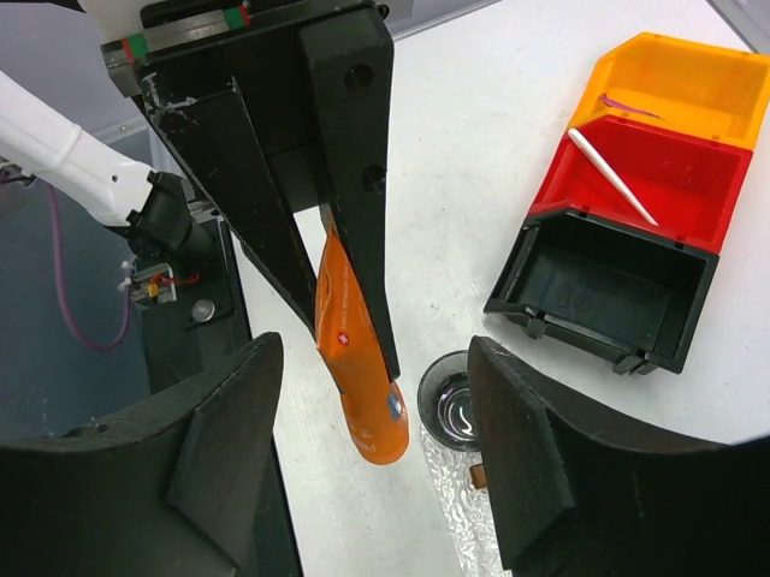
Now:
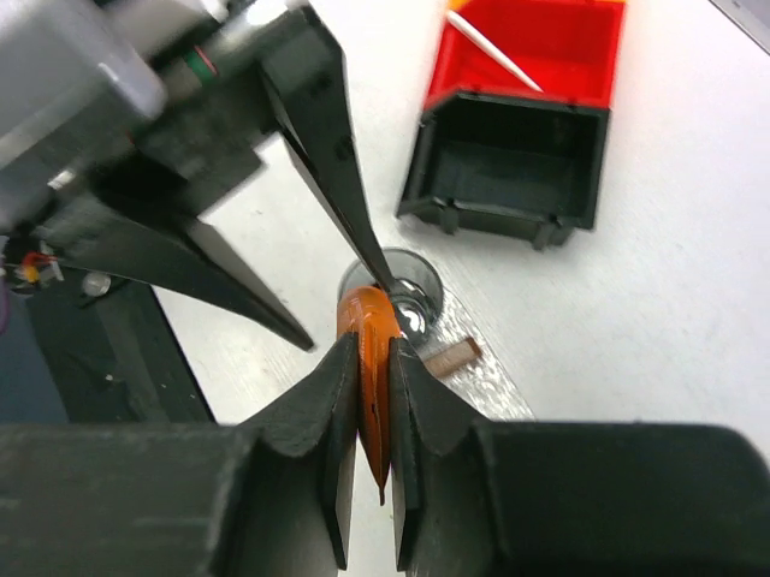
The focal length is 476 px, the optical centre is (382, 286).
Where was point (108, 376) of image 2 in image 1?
hidden
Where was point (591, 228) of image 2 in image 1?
[678, 371]
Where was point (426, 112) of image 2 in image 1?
[530, 218]
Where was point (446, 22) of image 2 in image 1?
[566, 136]
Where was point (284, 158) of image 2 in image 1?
[390, 231]
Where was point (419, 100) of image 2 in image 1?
[526, 203]
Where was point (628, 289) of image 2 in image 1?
[707, 434]
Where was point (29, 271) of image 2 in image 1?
[152, 287]
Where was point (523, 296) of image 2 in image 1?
hidden
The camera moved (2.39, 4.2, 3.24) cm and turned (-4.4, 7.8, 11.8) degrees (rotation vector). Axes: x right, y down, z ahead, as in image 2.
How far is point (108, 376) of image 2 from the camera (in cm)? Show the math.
In image 1: hidden, so can't triangulate
Estimated depth ≈ 50.2 cm
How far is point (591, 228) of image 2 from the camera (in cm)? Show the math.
In image 1: (678, 371)
Lens distortion: small
Corrected for the turn = (678, 371) rotated by (4.4, -7.8, -11.8) degrees = (600, 278)
Shift in y = 278 − 228 = 50 px
Pixels from centre = 278 − 286 = -8 px
Depth = (focal length × move down − pixels from centre × move ahead) / shift = (476 × 4.2 − (-8) × 3.24) / 50 = (1999.2 − (-25.92)) / 50 = 2025.12 / 50 = 40.5 cm
